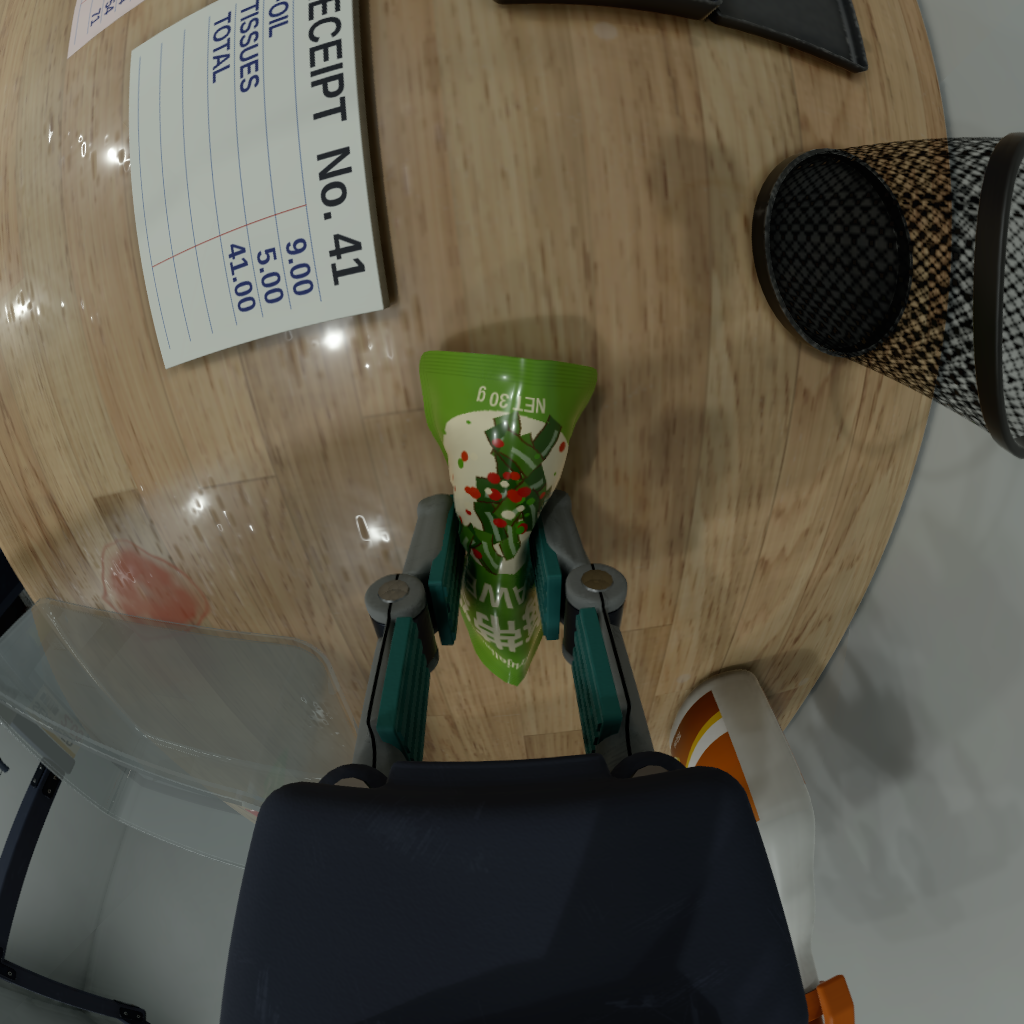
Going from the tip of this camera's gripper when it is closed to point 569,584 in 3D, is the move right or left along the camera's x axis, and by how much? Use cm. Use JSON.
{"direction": "right", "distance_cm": 1.8}

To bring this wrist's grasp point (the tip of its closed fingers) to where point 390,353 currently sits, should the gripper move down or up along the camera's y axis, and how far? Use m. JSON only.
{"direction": "up", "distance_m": 0.064}

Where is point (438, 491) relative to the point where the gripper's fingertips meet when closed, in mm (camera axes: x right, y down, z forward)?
(-23, -19, 29)

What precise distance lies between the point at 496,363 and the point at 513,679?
0.106 meters

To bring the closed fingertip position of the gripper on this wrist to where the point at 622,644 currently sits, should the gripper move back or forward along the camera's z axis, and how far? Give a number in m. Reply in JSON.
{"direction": "back", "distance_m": 0.040}

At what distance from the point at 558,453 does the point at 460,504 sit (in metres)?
0.030

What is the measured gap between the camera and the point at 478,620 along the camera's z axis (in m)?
0.134

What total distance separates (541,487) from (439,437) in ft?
0.136

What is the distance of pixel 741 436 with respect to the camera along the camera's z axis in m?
0.157

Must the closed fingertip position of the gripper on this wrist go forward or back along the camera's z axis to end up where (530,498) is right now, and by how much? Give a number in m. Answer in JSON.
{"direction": "back", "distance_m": 0.026}

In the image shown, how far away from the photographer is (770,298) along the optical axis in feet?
0.403

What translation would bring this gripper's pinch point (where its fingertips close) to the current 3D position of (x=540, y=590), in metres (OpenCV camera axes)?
(0.013, 0.010, -0.015)

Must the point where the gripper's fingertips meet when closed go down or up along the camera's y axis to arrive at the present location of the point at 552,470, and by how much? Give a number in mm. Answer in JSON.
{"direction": "up", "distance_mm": 22}

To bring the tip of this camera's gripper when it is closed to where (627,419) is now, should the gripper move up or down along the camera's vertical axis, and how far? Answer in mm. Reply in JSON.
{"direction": "up", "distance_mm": 45}

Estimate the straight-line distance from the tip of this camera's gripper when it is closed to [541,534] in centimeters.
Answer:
2.1

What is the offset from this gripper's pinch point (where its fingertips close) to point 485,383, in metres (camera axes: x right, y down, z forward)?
(-0.002, -0.043, -0.030)

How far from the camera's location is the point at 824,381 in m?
0.144

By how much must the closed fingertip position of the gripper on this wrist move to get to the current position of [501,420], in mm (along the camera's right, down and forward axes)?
(2, -33, -32)

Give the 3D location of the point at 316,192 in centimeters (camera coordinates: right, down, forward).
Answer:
(-5.9, -9.6, 9.8)

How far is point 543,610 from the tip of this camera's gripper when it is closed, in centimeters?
2.9
